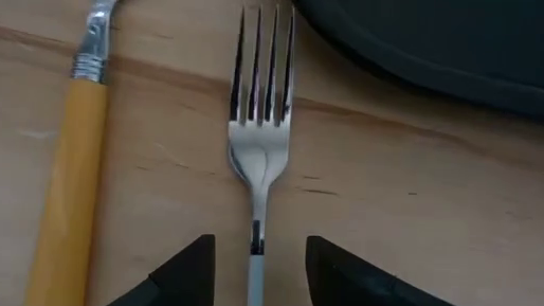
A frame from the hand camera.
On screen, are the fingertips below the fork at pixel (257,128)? Yes.
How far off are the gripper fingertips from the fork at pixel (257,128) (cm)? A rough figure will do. Approximately 4 cm.
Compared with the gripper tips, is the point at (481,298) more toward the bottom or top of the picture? Bottom.
